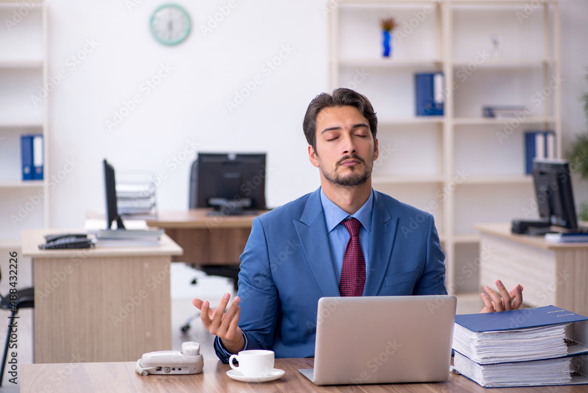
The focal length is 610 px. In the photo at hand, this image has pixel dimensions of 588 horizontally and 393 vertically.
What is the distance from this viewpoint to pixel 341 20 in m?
5.33

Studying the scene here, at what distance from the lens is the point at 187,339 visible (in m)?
4.04

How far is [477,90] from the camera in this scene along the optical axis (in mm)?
5438

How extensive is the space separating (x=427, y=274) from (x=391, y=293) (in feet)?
0.46

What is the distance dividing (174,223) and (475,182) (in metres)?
2.79

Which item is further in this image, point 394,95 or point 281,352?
point 394,95

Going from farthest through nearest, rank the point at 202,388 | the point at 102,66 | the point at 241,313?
the point at 102,66 > the point at 241,313 > the point at 202,388

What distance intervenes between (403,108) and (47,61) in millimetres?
3022

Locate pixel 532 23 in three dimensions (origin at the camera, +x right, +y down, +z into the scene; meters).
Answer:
(2.14, -1.55, 5.47)

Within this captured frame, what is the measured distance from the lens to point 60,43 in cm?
499

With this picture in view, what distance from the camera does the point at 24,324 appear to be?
4492mm

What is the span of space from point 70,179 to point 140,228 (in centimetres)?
198

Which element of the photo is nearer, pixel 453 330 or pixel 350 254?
pixel 453 330

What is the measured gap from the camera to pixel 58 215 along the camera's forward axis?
5074 mm

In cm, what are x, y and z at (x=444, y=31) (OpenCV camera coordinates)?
(127, -140, 516)

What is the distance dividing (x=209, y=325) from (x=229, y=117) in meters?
4.03

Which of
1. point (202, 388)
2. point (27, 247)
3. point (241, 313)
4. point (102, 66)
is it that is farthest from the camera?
point (102, 66)

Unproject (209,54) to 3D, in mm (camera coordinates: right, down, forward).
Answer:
(-728, -1217, 5227)

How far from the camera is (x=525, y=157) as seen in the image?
5453 mm

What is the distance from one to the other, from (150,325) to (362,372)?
1814 millimetres

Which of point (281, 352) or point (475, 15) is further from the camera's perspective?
point (475, 15)

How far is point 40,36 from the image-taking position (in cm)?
498

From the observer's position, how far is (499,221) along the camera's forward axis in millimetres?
5578
